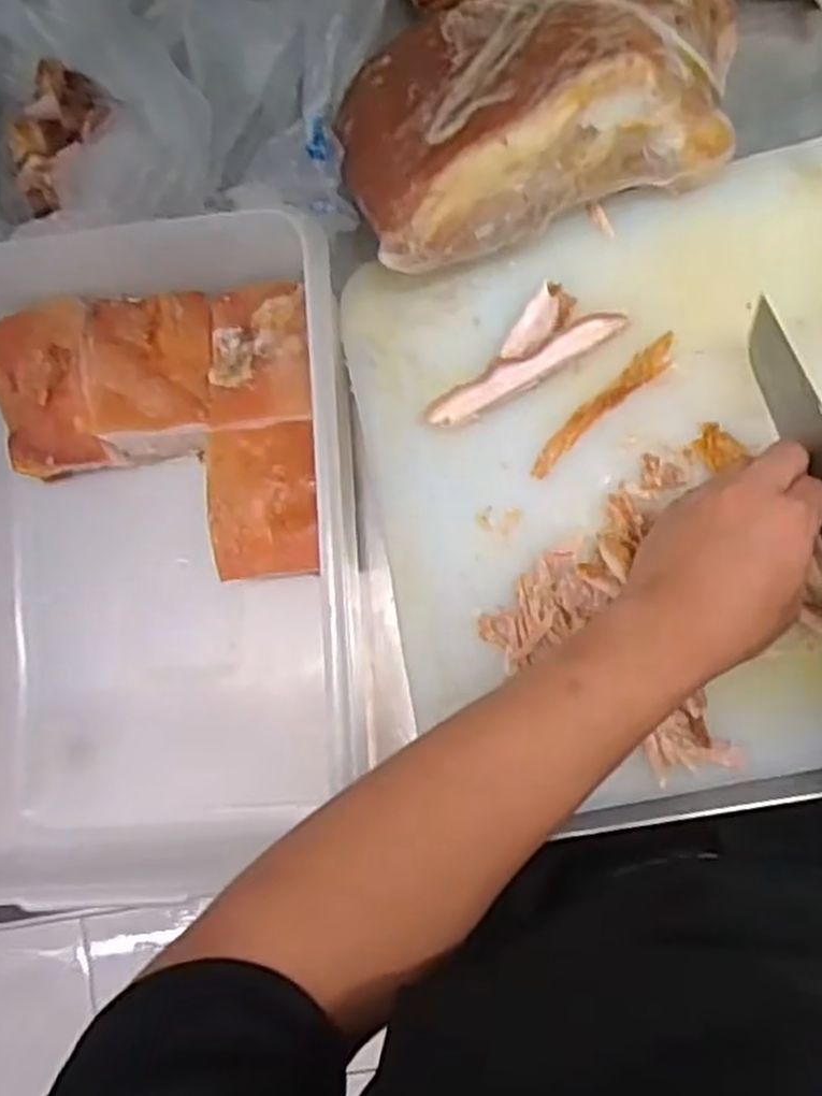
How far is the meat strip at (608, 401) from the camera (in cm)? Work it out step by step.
Edges: (532, 467), (674, 340)
Physical size: about 11.1 cm
Size in the image = sqrt((674 - 532)^2 + (467 - 340)^2) = 191 px
Focal length: about 860 px
Depth = focal length * physical size / size in the image = 860 * 11.1 / 191 = 50.0 cm
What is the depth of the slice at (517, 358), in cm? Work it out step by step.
Edges: (435, 426), (614, 313)
Physical size: about 12.3 cm
Size in the image = sqrt((614 - 435)^2 + (426 - 313)^2) = 212 px
Depth = focal length * physical size / size in the image = 860 * 12.3 / 212 = 49.9 cm
